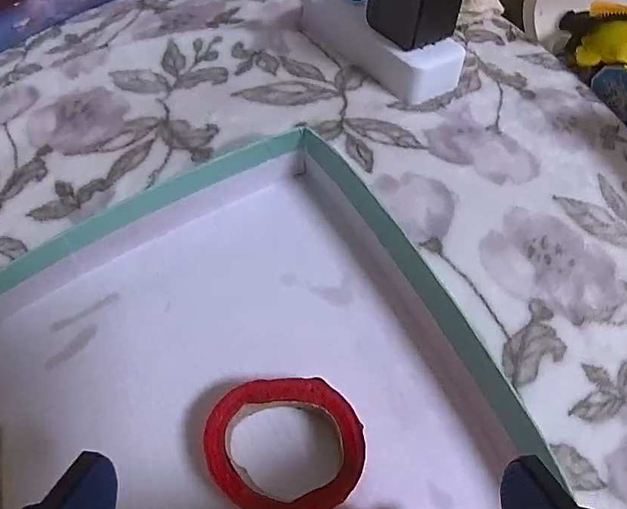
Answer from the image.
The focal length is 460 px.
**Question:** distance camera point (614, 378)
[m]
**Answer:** 0.176 m

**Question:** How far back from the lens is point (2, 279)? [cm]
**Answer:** 17.3 cm

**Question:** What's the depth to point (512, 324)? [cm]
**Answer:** 19.0 cm

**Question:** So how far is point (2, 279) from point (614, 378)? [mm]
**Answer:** 283 mm

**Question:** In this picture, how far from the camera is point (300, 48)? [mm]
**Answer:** 292 mm

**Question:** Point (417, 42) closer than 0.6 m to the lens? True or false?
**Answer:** True

